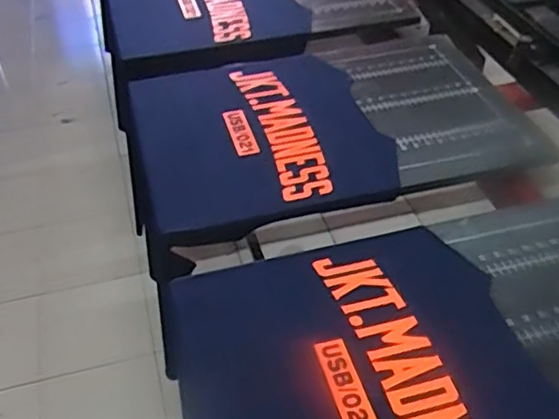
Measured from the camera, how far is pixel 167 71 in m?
1.08

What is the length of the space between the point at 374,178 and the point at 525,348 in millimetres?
323

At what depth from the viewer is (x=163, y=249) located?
82.2 centimetres

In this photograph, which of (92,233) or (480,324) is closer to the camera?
(480,324)

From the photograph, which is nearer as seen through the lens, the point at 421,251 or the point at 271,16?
the point at 421,251

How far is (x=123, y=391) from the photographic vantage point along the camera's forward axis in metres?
1.52

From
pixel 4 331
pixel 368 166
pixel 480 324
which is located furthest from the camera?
pixel 4 331

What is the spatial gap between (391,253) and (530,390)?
225 mm

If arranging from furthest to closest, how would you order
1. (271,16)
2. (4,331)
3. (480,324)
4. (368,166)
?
(4,331) > (271,16) > (368,166) > (480,324)

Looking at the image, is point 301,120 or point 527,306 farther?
point 301,120

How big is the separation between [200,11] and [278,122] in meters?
0.44

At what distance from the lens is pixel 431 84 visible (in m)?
1.04

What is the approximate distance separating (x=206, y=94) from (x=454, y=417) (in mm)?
659

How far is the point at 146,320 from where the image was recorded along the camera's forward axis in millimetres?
1669

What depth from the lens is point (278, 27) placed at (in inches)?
47.28

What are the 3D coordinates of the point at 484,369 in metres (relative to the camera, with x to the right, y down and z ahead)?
(0.214, 0.167, 0.643)

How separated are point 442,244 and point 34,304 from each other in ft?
4.17

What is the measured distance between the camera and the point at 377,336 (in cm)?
68.4

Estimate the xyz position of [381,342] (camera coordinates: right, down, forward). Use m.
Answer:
(0.112, 0.146, 0.678)

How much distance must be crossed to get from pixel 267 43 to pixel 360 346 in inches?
26.66

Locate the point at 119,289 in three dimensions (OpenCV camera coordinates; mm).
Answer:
(-442, 223, 1720)

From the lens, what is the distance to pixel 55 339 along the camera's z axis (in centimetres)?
161.0

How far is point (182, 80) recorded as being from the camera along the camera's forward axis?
1074mm
